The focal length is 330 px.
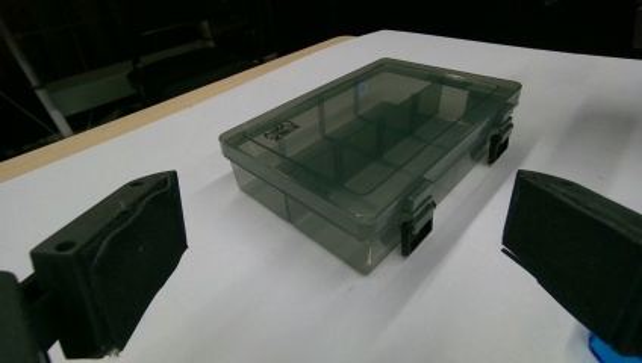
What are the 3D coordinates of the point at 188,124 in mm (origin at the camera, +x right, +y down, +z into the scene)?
(-142, -61, 352)

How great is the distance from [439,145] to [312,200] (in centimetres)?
8.6

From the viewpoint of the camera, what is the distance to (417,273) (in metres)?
0.183

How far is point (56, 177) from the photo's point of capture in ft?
0.949

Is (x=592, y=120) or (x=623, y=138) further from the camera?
(x=592, y=120)

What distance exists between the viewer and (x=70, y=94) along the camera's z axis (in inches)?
52.60

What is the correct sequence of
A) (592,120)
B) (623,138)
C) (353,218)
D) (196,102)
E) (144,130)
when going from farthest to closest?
(196,102) → (144,130) → (592,120) → (623,138) → (353,218)

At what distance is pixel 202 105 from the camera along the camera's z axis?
1.278ft

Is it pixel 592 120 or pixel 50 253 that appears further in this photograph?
pixel 592 120

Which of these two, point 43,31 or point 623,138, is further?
point 43,31

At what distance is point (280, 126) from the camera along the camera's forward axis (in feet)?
0.860

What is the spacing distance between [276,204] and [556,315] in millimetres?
165

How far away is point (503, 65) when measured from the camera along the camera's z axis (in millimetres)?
420

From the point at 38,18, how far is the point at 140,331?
160.9cm

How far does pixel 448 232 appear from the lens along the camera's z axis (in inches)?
8.07

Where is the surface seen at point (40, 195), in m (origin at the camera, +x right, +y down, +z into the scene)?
(-0.232, 0.012, 0.269)

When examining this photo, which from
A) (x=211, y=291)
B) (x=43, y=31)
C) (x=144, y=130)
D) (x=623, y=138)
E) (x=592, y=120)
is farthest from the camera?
(x=43, y=31)

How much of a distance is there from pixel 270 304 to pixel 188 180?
142 mm

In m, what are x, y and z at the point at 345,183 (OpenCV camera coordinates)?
(0.019, 0.002, 0.247)

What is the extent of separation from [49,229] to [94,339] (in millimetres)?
235

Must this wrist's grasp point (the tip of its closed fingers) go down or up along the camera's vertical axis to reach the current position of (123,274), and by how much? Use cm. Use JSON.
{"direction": "down", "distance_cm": 1.7}

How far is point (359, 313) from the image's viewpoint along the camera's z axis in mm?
166

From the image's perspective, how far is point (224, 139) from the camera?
8.92 inches

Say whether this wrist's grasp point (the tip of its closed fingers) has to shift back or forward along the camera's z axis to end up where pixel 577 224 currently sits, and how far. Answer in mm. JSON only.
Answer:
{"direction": "back", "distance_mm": 45}

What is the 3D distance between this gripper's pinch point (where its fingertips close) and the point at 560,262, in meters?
0.061

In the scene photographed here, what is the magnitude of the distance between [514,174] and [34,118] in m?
1.874

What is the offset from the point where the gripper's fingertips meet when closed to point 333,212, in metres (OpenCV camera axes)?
(-0.003, 0.014, 0.056)
